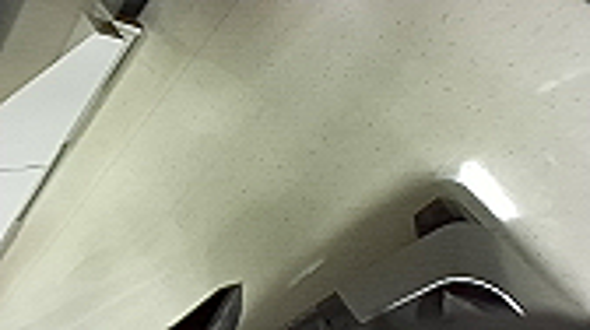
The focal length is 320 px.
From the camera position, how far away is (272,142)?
695mm

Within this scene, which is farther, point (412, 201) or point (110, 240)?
point (110, 240)

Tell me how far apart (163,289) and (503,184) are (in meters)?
0.855

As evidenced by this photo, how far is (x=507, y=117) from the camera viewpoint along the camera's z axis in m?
0.523

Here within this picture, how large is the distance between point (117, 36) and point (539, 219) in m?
0.924

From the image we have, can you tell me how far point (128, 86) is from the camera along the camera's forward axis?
0.841m

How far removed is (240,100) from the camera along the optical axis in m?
0.712

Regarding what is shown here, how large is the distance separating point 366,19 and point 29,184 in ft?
3.577

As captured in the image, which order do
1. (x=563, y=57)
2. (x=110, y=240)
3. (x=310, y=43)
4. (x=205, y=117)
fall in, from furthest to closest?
1. (x=110, y=240)
2. (x=205, y=117)
3. (x=310, y=43)
4. (x=563, y=57)

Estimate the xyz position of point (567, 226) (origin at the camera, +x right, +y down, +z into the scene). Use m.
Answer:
(0.430, 0.097, 0.499)

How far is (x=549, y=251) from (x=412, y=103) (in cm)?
32.6

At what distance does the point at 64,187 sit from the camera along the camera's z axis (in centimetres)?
101.7

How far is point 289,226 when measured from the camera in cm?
70.2

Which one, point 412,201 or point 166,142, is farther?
point 166,142

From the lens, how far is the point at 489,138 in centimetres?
53.5

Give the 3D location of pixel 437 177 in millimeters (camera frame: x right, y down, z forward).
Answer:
(258, 23, 572)

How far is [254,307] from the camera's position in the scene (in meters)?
0.762

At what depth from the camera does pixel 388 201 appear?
0.612 metres

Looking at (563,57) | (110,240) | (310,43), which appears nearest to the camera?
(563,57)

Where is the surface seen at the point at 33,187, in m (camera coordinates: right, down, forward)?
(-0.832, 0.074, 1.011)

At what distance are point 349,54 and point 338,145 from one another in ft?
0.581

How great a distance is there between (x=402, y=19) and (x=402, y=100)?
14.2 cm

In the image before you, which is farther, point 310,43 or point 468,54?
point 310,43
